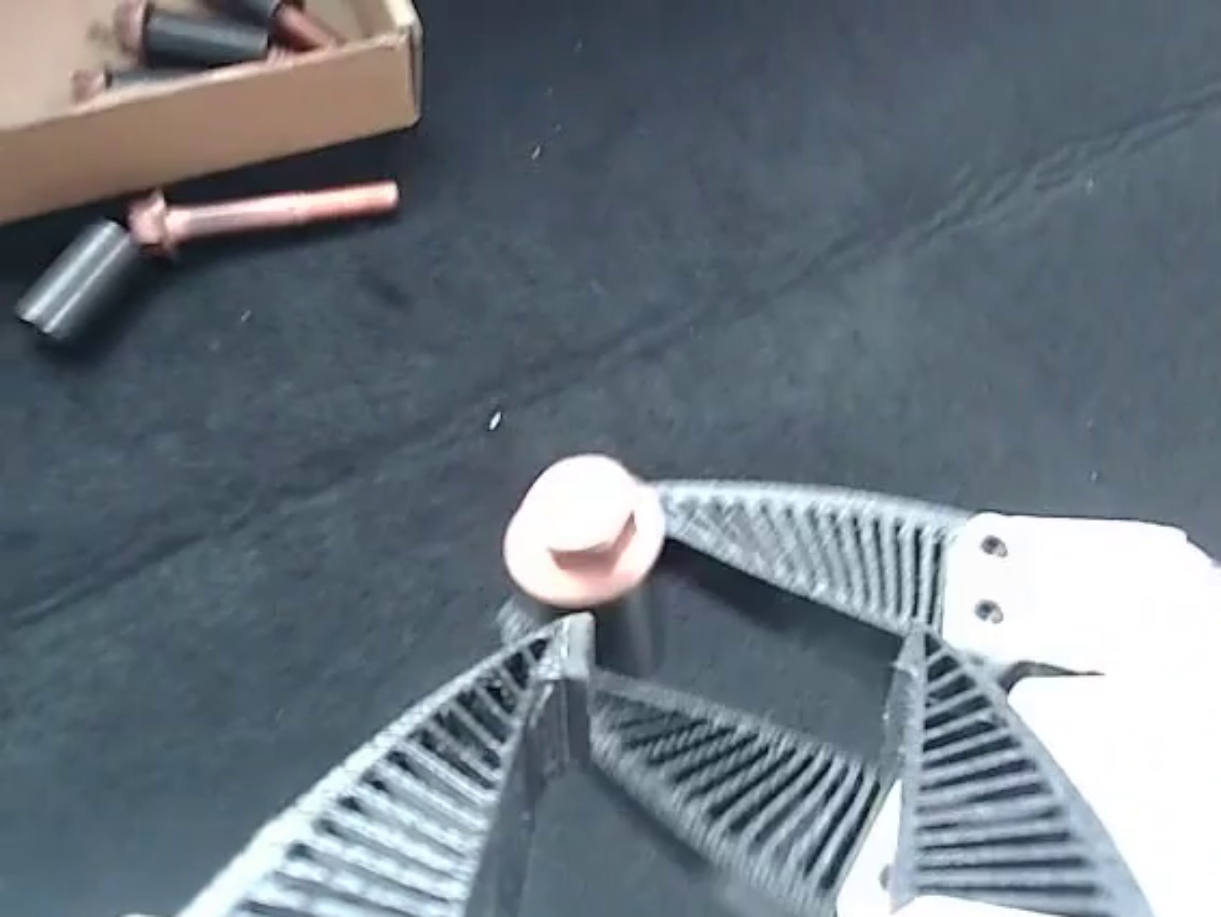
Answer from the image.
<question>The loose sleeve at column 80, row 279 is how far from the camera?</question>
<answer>27.4 centimetres</answer>
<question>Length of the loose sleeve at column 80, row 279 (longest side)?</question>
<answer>3.8 centimetres</answer>
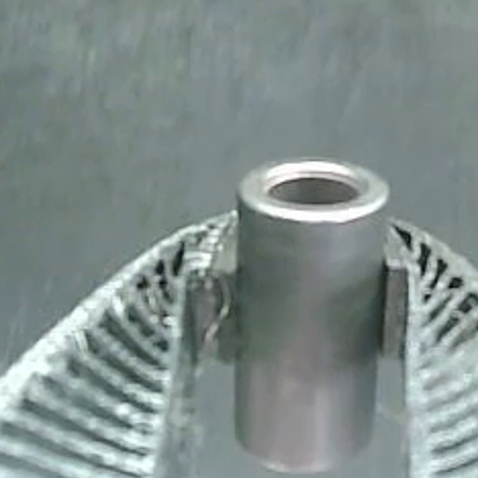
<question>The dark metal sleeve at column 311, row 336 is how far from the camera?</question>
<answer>11.8 centimetres</answer>
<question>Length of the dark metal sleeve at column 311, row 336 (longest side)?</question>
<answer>4.2 centimetres</answer>
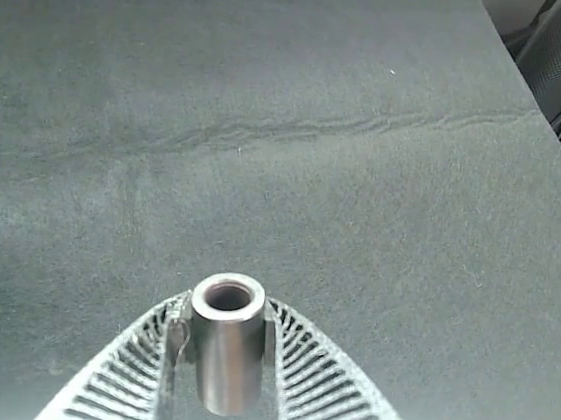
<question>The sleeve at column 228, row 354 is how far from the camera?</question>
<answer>12.3 centimetres</answer>
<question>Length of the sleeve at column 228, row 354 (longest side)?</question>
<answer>4.3 centimetres</answer>
